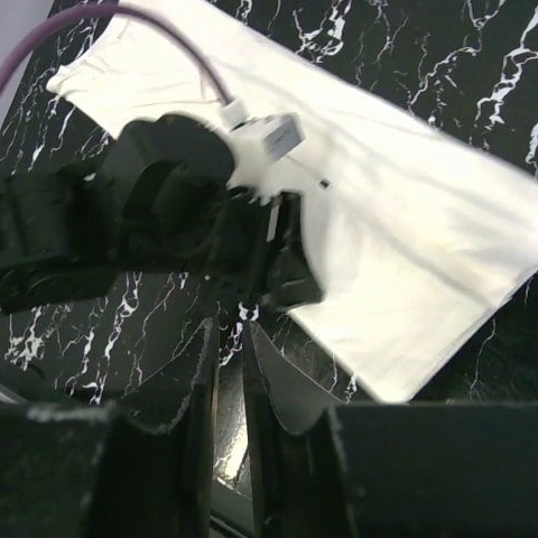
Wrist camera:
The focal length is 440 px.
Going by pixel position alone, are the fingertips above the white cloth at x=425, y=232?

No.

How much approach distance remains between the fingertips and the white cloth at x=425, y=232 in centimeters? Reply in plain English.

About 21.7 centimeters along the axis.

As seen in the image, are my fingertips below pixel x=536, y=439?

No.

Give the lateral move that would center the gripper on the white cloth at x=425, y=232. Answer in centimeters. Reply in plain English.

Something like 18.5 centimeters to the right.

